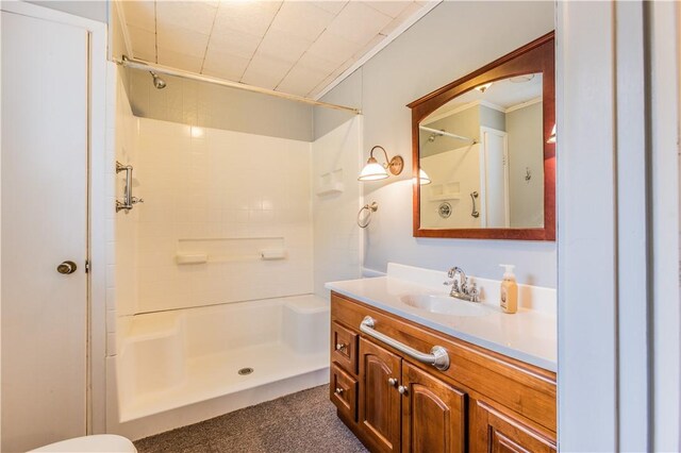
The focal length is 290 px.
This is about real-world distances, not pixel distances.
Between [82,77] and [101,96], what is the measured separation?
109mm

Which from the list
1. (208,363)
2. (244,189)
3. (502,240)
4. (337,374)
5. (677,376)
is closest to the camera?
(677,376)

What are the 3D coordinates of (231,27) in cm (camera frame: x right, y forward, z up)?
(-69, 184, 126)

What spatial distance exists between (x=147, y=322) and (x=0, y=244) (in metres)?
1.05

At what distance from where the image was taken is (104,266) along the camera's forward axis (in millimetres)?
1498

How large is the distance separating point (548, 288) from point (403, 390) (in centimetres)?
69

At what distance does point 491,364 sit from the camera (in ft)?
2.84

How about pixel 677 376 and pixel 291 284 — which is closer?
pixel 677 376

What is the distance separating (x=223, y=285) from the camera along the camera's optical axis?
2623 millimetres

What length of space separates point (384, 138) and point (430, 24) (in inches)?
26.9

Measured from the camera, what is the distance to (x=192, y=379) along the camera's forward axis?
6.72ft

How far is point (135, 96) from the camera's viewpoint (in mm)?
2299

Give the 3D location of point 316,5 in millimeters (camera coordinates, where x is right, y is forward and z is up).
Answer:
(-137, 1664, 1261)

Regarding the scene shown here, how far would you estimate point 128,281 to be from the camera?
1995mm

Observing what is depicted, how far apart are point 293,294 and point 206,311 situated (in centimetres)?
80

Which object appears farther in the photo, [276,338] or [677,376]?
[276,338]

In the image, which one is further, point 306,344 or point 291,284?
point 291,284

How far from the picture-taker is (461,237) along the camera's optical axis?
1.48 metres

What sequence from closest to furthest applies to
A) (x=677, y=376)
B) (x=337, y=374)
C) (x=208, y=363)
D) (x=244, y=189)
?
(x=677, y=376) < (x=337, y=374) < (x=208, y=363) < (x=244, y=189)

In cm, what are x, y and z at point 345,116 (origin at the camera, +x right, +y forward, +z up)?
(4, 246, 93)

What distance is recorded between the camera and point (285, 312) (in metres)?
2.68

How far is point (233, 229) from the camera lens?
2.69 m

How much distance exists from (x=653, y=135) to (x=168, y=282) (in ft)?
9.17
